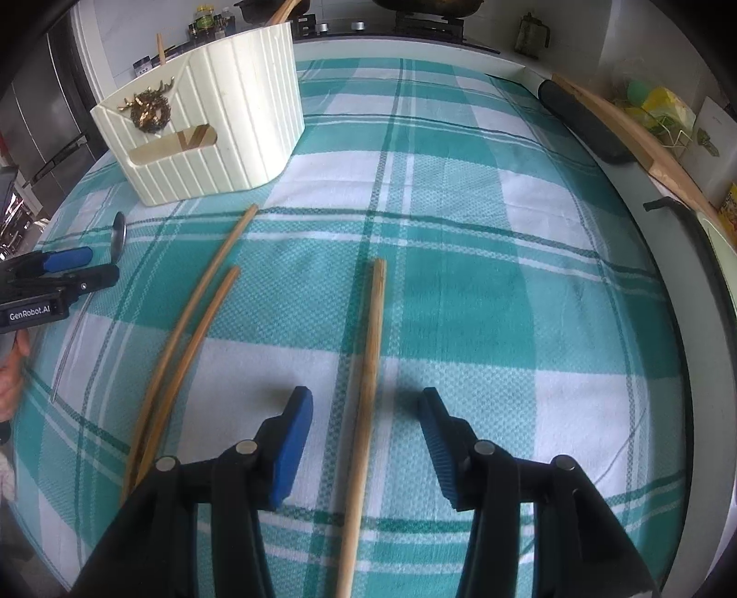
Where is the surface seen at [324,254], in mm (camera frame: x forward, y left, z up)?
(163, 23, 38)

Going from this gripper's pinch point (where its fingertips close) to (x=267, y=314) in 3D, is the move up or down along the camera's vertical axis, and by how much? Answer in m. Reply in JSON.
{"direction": "up", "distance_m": 0.039}

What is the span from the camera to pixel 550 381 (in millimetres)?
123

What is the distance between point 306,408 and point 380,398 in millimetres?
35

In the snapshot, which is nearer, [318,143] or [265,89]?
[265,89]

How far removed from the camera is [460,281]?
152 millimetres

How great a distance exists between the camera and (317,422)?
4.73 inches

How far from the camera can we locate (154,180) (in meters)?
0.171

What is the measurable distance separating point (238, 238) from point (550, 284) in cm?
20.4

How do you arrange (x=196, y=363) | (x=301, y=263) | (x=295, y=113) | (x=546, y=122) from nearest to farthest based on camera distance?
(x=196, y=363) → (x=301, y=263) → (x=295, y=113) → (x=546, y=122)

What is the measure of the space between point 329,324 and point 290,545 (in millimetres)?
111

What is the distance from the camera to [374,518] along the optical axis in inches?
3.94

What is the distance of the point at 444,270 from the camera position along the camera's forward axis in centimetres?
15.5

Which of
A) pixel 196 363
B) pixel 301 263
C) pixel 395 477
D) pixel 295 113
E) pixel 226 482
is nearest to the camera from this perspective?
pixel 226 482

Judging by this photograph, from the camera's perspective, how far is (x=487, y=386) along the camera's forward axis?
4.92 inches

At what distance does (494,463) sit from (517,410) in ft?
0.207

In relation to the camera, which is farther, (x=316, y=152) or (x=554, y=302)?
(x=316, y=152)

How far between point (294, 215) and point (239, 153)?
6.6cm

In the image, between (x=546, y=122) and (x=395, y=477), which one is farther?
(x=546, y=122)

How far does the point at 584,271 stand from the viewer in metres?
0.155

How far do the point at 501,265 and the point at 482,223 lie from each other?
0.036 metres

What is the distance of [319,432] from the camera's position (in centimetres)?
11.8

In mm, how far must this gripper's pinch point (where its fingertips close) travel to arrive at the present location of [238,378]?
64

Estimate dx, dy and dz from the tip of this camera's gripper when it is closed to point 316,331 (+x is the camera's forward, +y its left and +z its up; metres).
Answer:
(0.011, 0.025, 0.030)

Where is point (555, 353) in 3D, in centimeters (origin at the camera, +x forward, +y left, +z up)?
(13.0, -10.6, -2.0)

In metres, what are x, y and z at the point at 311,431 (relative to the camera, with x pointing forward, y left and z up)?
(0.118, 0.024, -0.051)

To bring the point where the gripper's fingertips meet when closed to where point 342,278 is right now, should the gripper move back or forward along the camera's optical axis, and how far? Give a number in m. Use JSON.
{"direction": "forward", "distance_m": 0.025}
